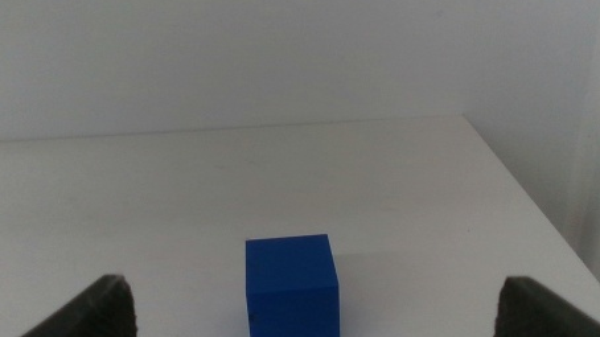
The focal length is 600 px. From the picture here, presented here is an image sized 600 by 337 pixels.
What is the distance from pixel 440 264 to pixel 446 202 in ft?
0.30

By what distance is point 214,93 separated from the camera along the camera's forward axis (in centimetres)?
64.2

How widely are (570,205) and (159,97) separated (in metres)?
0.48

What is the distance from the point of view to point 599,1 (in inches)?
24.37

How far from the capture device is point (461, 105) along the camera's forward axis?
0.66m

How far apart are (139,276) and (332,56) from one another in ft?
1.06

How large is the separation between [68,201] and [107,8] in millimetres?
206

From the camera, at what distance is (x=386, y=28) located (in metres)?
0.62

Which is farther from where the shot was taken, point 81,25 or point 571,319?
point 81,25

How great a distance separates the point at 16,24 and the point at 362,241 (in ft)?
1.38

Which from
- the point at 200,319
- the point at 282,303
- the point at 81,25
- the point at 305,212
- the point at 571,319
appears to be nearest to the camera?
the point at 571,319

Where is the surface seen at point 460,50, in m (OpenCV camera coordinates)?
(0.168, -0.123, 0.633)

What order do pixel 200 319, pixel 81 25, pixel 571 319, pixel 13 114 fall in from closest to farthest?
1. pixel 571 319
2. pixel 200 319
3. pixel 81 25
4. pixel 13 114

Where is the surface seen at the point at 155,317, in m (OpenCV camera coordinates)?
(-0.091, 0.093, 0.372)

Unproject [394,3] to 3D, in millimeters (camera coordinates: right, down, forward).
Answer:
(96, -168, 608)

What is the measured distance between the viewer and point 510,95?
25.86 inches

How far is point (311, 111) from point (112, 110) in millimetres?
217

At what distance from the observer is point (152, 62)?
624 mm

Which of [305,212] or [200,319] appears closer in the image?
[200,319]

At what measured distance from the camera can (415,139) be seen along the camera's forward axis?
2.020 feet

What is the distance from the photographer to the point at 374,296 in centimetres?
38.5

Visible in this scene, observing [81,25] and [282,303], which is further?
[81,25]

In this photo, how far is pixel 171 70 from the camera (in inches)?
24.75
